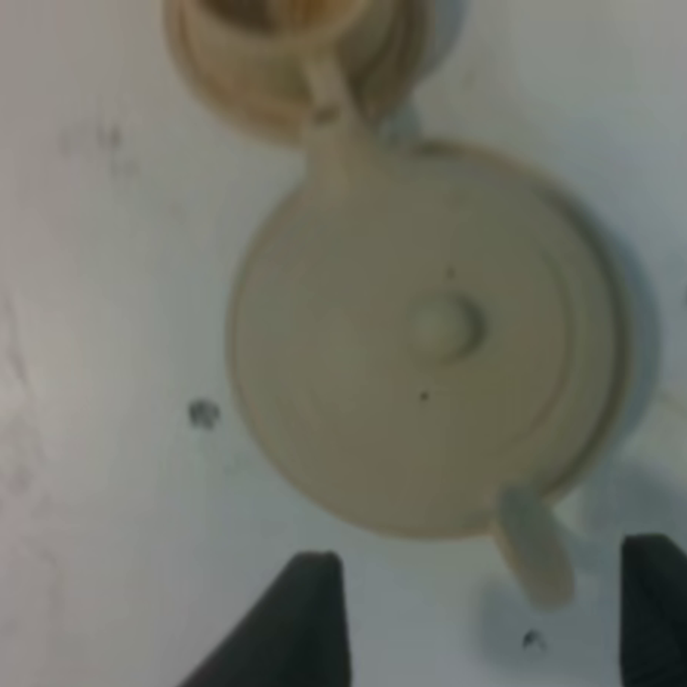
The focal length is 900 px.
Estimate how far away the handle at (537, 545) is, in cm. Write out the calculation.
Real span ≈ 1.5 cm
Endpoints: (509, 560), (559, 535)
Span in the image = sqrt((559 - 509)^2 + (560 - 535)^2) = 56 px
Depth = focal length * real span / span in the image = 900 * 1.5 / 56 = 24.1 cm
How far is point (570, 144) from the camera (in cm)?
25.0
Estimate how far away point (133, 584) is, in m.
0.240
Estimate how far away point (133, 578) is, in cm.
24.0
